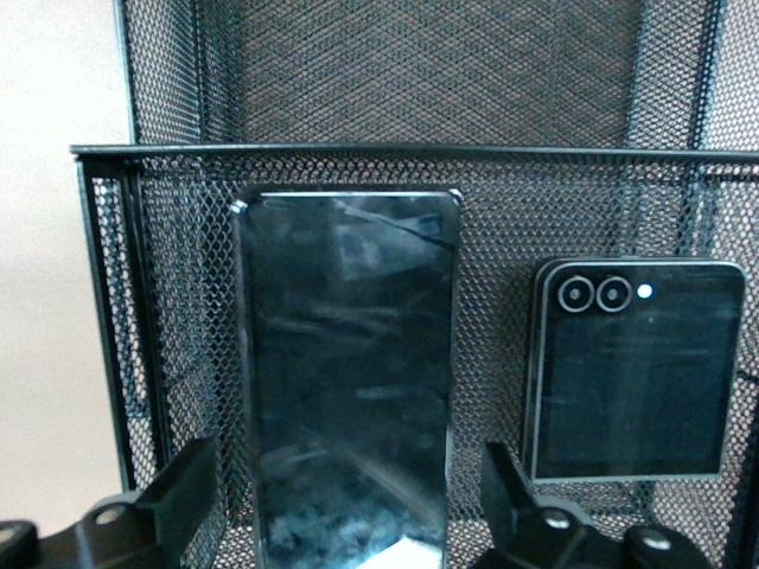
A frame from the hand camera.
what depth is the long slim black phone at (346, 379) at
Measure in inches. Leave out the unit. 5.6
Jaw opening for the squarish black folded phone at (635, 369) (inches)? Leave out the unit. 2.9
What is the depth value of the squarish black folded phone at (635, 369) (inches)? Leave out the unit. 6.3
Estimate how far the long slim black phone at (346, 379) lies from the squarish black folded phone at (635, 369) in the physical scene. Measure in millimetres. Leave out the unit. 101
